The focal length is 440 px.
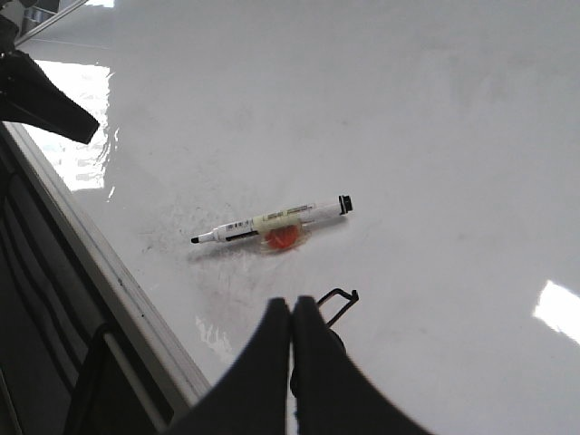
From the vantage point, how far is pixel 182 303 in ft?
1.210

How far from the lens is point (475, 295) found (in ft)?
0.997

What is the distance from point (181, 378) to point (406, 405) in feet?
0.518

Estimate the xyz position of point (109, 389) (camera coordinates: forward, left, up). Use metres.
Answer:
(0.479, 0.197, -0.194)

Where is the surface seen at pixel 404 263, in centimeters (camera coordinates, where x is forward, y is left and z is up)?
(33.3, -8.3, -4.1)

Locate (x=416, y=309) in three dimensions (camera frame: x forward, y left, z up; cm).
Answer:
(31.0, -8.6, -7.1)

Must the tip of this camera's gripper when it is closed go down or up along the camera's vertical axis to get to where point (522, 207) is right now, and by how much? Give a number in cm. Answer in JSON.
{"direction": "up", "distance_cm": 3.3}

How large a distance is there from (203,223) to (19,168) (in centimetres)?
32.8

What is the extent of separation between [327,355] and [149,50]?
641 mm

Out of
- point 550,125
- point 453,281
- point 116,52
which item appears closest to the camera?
point 453,281

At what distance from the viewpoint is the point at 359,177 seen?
394 millimetres

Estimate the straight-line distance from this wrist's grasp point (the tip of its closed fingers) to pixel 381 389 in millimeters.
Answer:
198

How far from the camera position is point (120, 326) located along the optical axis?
0.394m

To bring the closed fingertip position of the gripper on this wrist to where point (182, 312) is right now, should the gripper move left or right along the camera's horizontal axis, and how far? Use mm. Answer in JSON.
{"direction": "left", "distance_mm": 91}

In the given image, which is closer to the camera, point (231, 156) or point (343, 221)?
point (343, 221)

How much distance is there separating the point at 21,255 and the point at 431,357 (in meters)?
0.611

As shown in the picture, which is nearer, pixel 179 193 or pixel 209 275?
pixel 209 275

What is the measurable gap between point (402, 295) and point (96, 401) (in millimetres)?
395

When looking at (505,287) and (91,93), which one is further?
(91,93)

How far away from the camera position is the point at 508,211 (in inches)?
13.09

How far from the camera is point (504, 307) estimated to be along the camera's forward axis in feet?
0.965

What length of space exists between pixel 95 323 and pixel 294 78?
348mm

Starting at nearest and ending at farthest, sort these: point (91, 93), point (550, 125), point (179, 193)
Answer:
1. point (550, 125)
2. point (179, 193)
3. point (91, 93)

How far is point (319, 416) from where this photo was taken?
64 mm

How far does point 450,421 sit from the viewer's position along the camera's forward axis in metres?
0.266

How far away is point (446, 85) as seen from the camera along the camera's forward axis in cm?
42.5

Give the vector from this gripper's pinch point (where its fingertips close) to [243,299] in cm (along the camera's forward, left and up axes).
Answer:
(23.8, 4.1, -4.1)
